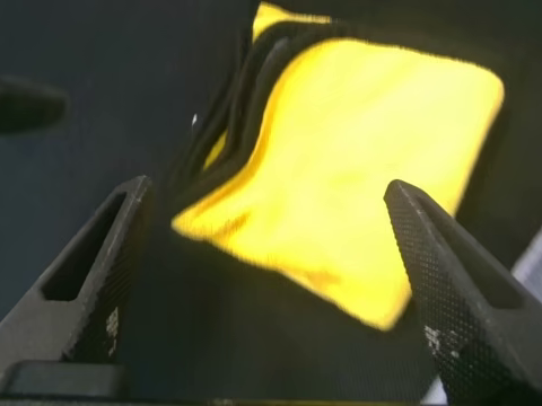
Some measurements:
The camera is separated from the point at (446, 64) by 19 centimetres.
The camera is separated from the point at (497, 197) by 20 centimetres.
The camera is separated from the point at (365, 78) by 19 centimetres.
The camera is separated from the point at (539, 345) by 8 centimetres.
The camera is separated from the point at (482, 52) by 23 centimetres.
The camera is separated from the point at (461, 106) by 18 centimetres.
